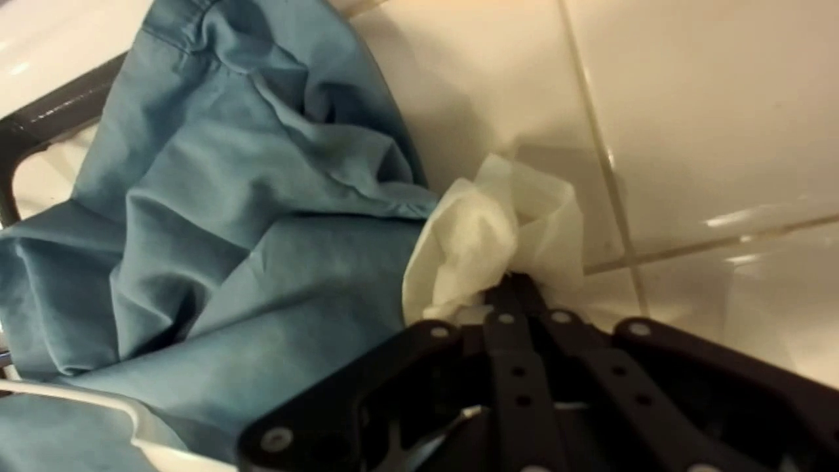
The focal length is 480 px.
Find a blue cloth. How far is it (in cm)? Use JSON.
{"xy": [255, 217], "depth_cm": 14.7}
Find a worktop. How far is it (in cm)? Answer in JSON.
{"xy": [695, 111], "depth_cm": 14.5}
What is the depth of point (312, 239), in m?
0.150
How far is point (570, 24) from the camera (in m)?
0.153
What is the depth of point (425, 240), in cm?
15.0
